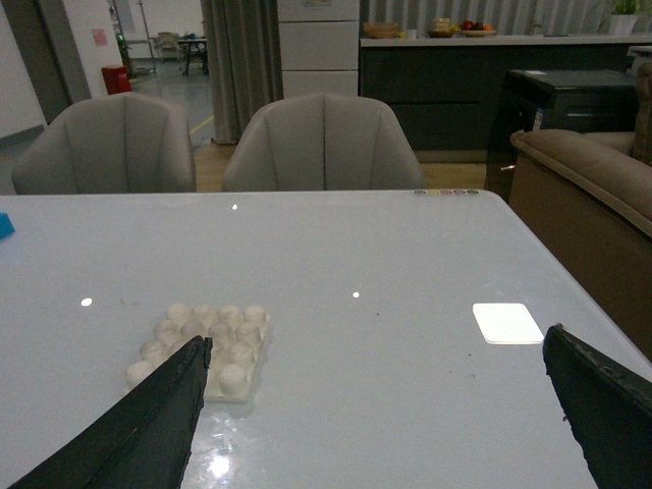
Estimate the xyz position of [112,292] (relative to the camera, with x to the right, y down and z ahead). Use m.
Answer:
(-0.305, 0.062, 0.576)

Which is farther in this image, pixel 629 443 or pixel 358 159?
pixel 358 159

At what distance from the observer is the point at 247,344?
0.467 metres

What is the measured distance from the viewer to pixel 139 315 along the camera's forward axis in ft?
1.729

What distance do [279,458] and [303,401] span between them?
0.063 m

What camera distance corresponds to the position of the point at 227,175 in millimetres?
938

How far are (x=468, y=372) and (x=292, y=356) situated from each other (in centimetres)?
19.5

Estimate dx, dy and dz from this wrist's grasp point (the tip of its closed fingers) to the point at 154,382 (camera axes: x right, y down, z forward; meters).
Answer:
(-0.042, 0.004, -0.020)

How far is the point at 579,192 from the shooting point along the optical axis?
1.203 metres

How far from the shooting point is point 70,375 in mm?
431

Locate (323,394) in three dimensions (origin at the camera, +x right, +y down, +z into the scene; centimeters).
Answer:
(-0.3, 15.0, 41.8)

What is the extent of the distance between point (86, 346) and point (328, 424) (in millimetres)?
300

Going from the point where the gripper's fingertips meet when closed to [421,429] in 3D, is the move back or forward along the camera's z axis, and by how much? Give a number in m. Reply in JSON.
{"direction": "forward", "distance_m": 0.281}

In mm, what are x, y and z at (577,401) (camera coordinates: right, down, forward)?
(54, 33, 87)

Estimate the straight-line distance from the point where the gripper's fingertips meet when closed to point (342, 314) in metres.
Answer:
0.436

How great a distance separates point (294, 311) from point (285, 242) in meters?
0.193

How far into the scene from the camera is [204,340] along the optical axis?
0.106 metres

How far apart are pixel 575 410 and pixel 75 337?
54.0 centimetres

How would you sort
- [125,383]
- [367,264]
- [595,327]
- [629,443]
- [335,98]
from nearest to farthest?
[629,443] < [125,383] < [595,327] < [367,264] < [335,98]

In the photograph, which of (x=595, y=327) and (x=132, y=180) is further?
(x=132, y=180)

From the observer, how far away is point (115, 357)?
0.457m

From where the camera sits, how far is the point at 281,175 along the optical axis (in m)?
1.024

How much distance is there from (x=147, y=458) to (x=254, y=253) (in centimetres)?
60.9

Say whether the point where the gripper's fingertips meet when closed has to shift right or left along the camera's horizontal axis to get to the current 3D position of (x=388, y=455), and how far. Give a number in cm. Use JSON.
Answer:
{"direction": "right", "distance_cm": 4.8}

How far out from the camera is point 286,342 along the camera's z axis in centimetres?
48.4

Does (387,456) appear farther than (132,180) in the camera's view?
No

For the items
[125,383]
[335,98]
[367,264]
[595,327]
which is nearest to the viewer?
[125,383]
